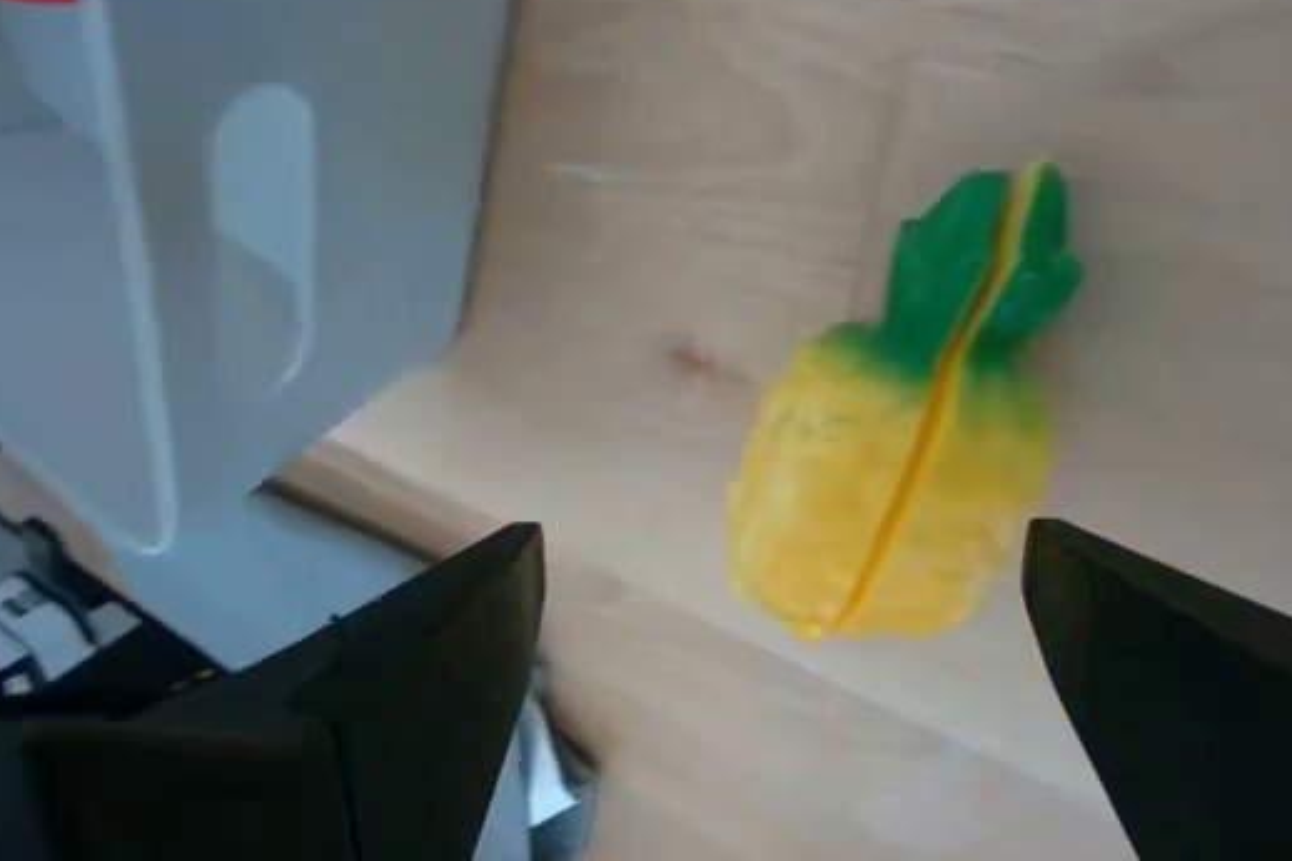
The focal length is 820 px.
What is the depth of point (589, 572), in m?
0.24
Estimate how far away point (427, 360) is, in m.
0.20
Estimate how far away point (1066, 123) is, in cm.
13.1
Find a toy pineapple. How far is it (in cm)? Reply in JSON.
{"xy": [886, 487], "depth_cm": 12.3}
